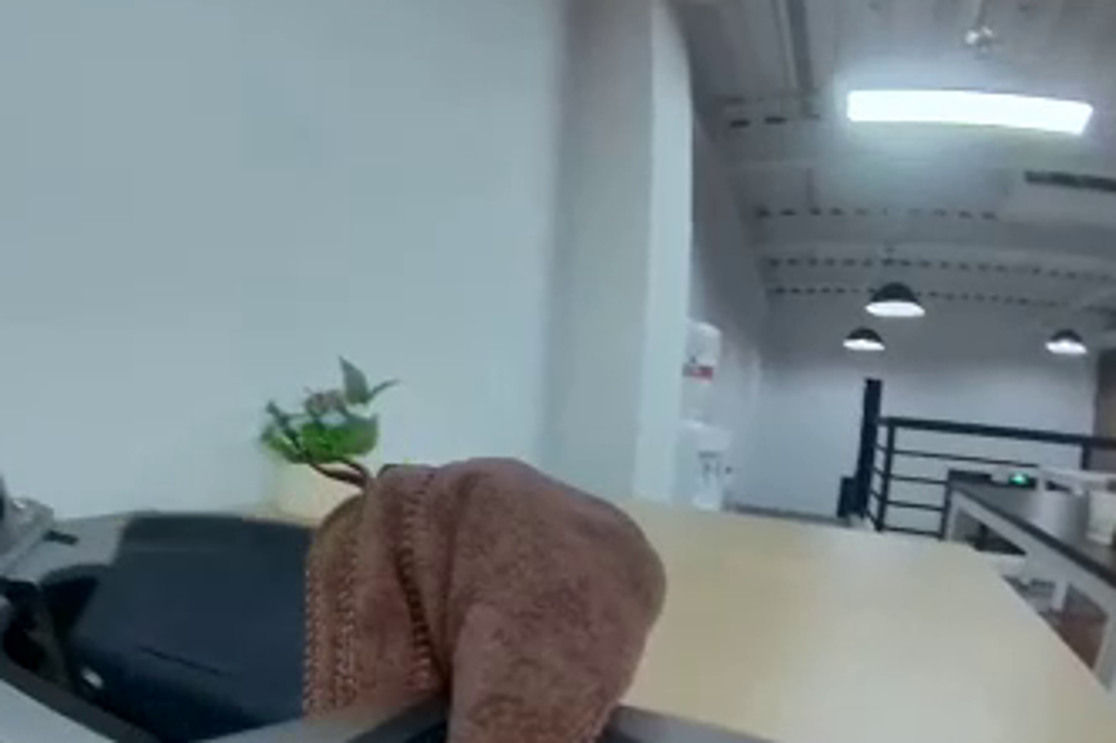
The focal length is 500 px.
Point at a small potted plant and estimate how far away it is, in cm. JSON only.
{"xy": [327, 435], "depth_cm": 68.2}
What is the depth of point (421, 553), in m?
0.114
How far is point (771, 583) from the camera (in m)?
0.530
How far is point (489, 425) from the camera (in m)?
1.285
